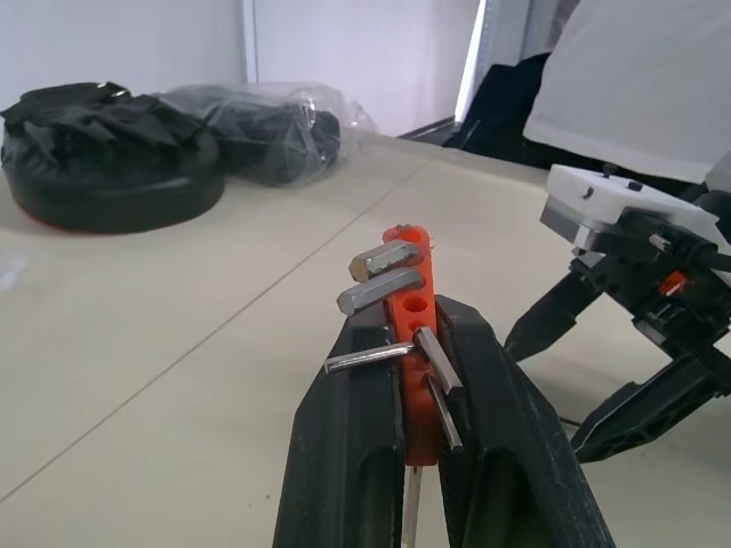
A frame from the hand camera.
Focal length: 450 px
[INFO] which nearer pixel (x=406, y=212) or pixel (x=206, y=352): pixel (x=206, y=352)
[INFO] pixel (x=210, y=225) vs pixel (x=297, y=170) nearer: pixel (x=210, y=225)
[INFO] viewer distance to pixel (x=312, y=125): 0.519m
